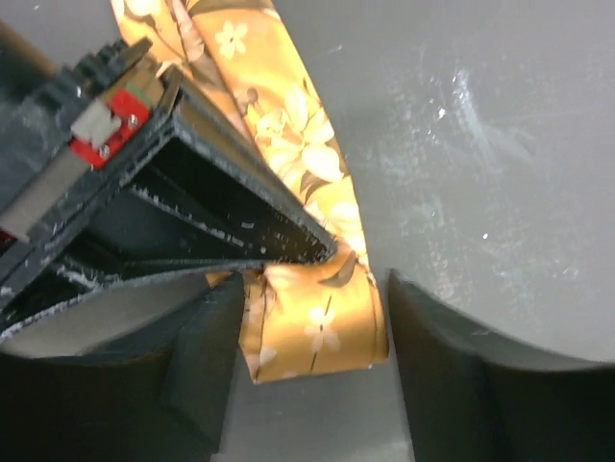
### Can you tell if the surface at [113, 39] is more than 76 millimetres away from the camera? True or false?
True.

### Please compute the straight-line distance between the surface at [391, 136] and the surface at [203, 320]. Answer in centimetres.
11.0 centimetres.

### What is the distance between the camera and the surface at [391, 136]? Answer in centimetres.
16.0 centimetres.

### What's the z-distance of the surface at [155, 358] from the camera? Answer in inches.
2.7 inches.

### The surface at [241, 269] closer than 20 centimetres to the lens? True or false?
True.

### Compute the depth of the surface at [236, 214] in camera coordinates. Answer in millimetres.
123 millimetres.

